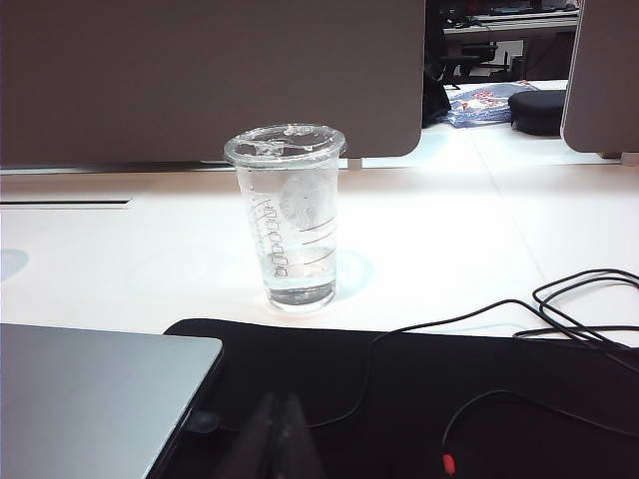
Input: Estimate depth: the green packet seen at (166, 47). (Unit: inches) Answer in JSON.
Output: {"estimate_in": null}
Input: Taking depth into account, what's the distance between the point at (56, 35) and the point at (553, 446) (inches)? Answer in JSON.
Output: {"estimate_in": 30.9}
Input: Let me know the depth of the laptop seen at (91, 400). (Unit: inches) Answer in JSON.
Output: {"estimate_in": 11.5}
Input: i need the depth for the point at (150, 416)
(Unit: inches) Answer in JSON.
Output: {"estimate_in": 10.9}
